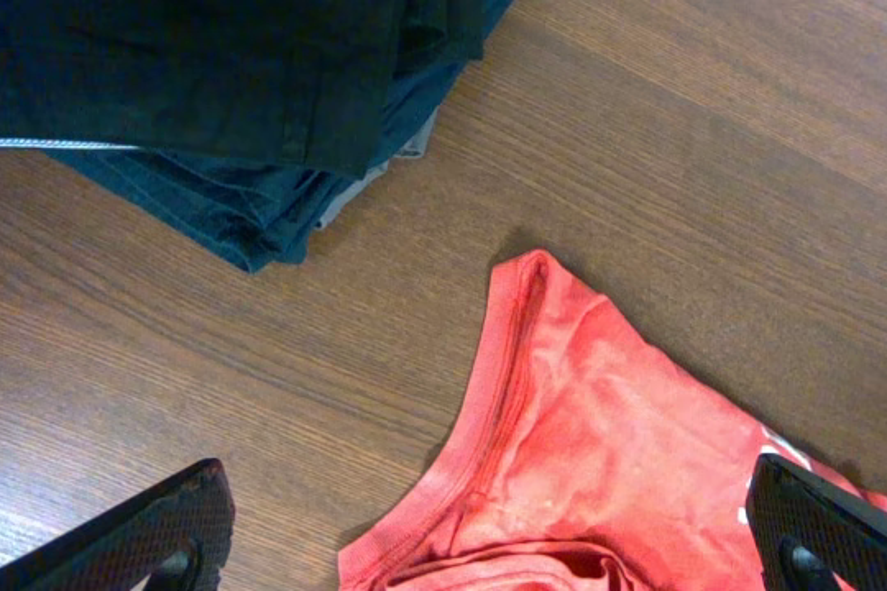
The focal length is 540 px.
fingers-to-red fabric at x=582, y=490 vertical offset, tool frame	down by 157 millimetres
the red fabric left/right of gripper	right
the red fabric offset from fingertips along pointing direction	151 millimetres
